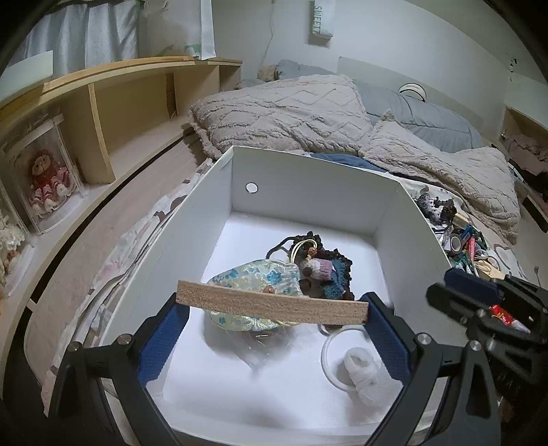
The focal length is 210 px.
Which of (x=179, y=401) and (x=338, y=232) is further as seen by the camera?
(x=338, y=232)

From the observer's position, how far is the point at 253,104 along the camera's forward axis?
0.501 m

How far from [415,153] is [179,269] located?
2.234ft

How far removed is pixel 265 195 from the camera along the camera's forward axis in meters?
0.312

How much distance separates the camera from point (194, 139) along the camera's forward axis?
0.598 meters

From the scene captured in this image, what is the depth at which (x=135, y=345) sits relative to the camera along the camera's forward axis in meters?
0.060

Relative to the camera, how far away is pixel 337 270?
233 mm

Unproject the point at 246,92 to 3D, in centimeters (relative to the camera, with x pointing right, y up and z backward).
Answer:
(-8.0, 44.6, -54.9)

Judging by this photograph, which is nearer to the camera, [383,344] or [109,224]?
[383,344]

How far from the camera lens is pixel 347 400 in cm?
14.8

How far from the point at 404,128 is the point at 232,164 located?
0.801m

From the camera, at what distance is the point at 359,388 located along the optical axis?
14.2cm

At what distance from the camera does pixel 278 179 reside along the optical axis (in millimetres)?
292

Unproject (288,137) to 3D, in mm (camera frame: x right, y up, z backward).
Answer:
(43, 252, -504)

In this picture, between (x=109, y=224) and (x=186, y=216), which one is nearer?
(x=186, y=216)

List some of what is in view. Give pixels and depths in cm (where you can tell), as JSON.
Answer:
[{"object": "tan strip", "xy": [271, 304], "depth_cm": 9.3}, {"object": "floral fabric pouch", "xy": [253, 278], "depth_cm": 20.7}, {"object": "white box", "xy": [308, 178], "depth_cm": 28.4}, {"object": "clear ring", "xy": [337, 357]}]

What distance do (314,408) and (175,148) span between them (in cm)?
66.7

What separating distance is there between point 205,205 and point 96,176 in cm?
37.4
